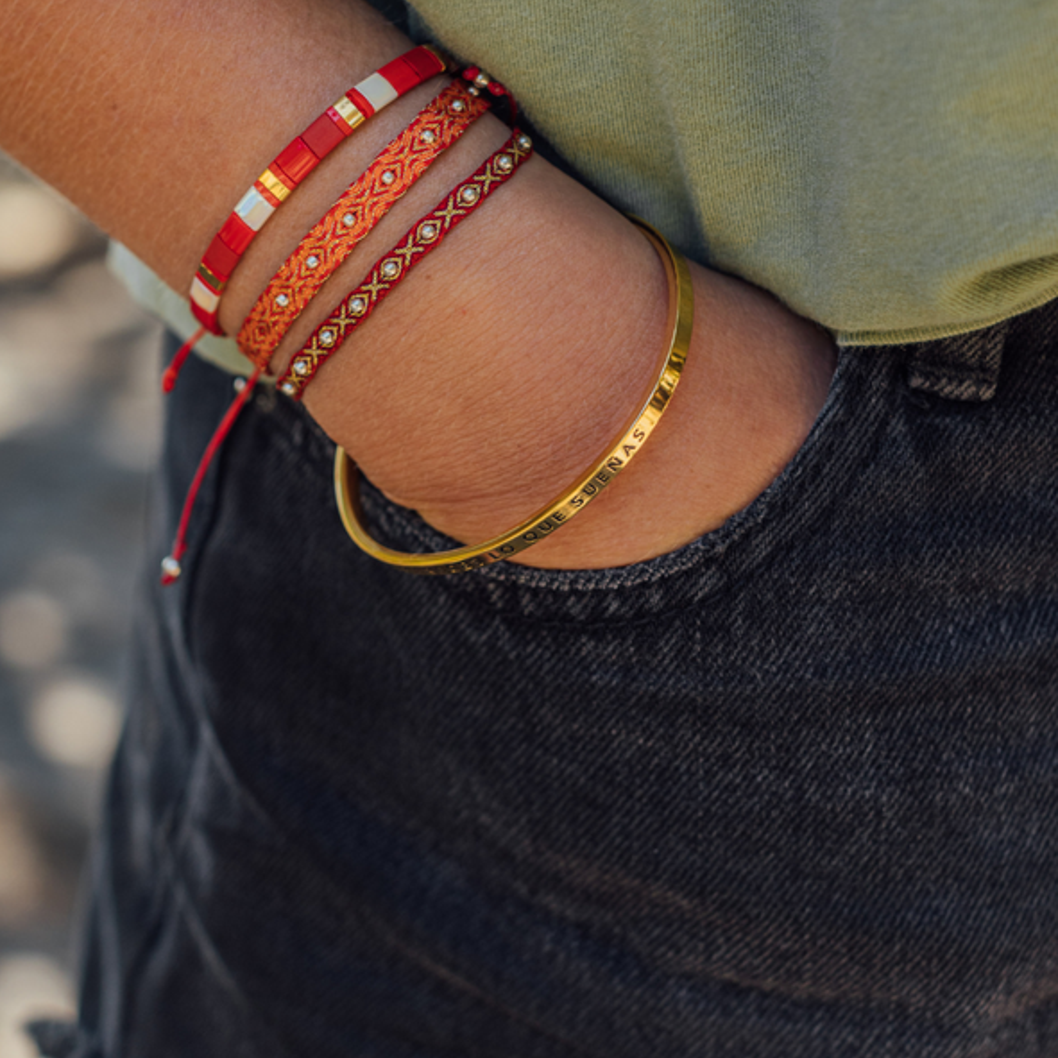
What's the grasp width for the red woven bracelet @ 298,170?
around 0.2 inches
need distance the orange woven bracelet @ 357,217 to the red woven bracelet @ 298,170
around 0.4 inches
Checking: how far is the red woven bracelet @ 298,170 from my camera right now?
around 11.8 inches
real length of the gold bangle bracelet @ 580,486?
around 2.3 inches
